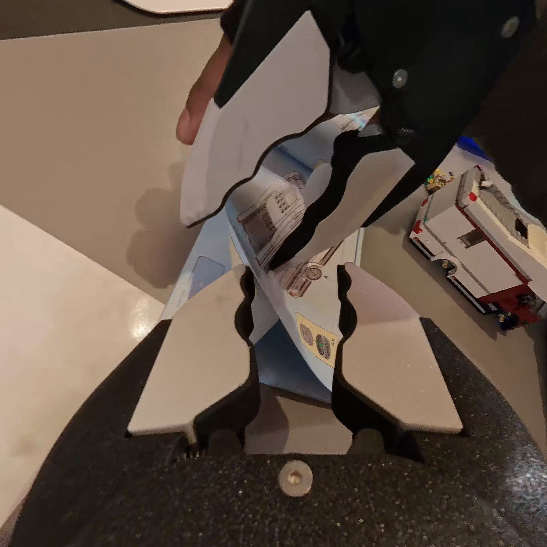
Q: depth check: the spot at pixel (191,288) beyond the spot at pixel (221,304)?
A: Yes
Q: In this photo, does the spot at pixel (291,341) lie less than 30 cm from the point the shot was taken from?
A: Yes
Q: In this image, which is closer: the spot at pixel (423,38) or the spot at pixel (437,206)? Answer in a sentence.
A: Comparing the spot at pixel (423,38) and the spot at pixel (437,206), the smaller distance from the camera belongs to the spot at pixel (423,38).
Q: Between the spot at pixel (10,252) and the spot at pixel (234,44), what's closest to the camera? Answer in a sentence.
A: In this photo, of the spot at pixel (10,252) and the spot at pixel (234,44), the one closer to the camera is the spot at pixel (234,44).
